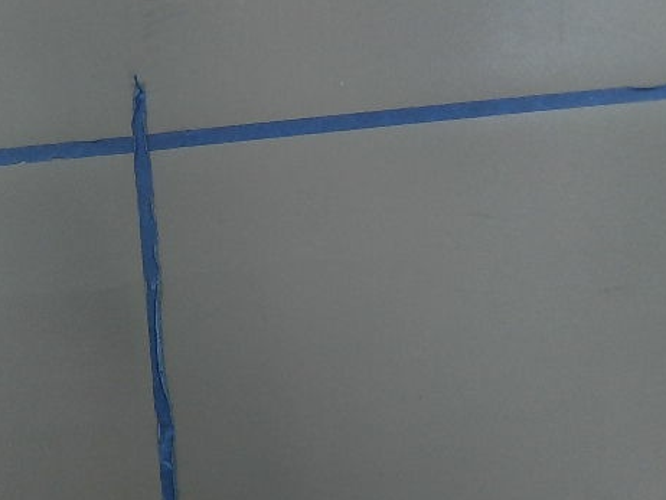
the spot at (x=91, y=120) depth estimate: 39.0 cm
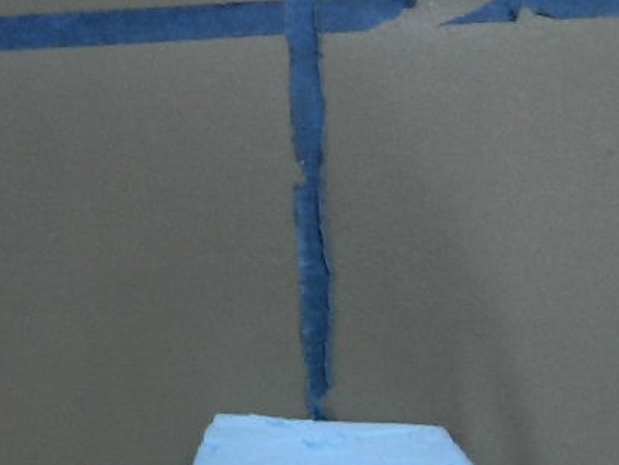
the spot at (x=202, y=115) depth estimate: 19.4 cm
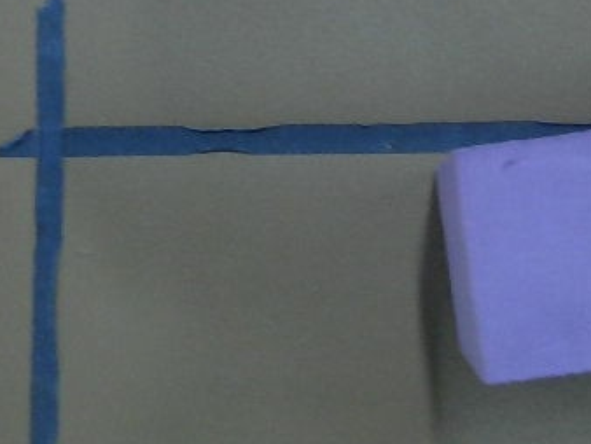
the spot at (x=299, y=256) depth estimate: 26.4 cm
